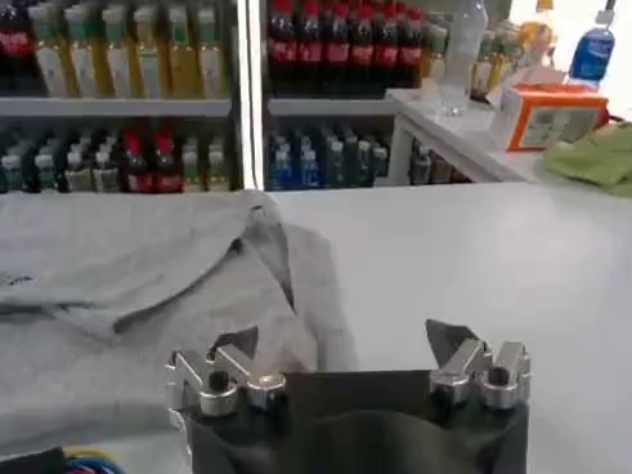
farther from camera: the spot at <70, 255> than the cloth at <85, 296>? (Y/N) Y
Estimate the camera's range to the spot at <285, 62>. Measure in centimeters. 112.0
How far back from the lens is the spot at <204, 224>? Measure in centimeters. 39.5
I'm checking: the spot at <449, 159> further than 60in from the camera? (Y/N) N
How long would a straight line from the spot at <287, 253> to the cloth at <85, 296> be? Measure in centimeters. 15.0
